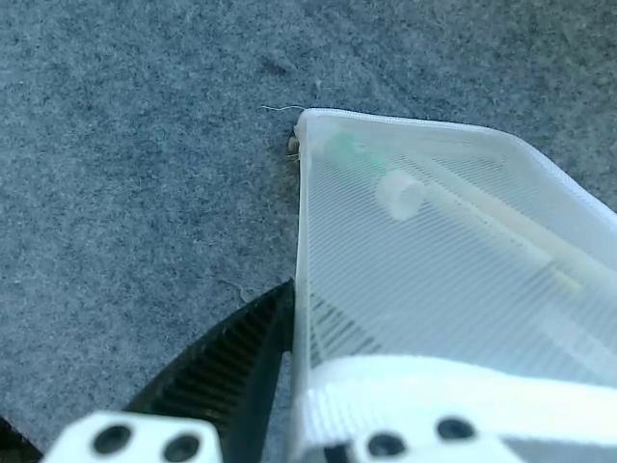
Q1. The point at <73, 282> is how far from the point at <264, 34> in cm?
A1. 18.5

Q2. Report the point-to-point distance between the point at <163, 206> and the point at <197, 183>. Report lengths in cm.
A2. 2.4

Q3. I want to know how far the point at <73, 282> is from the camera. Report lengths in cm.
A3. 25.6

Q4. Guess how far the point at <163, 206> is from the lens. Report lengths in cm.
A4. 25.9

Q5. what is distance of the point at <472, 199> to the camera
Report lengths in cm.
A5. 23.8

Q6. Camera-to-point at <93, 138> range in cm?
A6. 25.8

